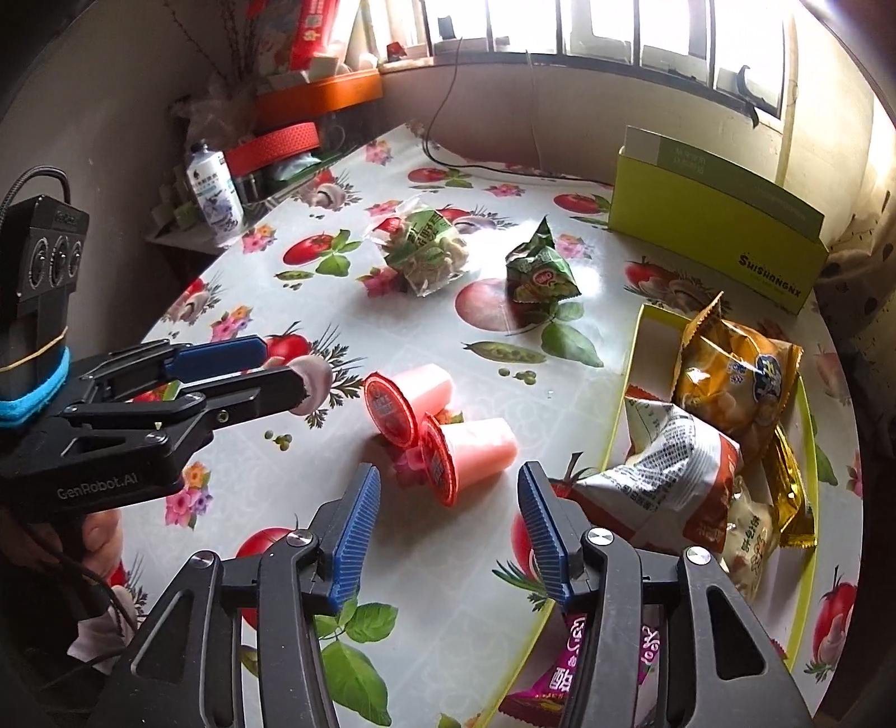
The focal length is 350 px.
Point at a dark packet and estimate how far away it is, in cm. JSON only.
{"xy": [539, 274], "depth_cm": 24.2}
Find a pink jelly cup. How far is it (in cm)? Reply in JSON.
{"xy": [396, 402], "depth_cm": 17.6}
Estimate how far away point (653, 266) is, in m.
0.298
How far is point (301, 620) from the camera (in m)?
0.050
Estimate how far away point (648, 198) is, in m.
0.290
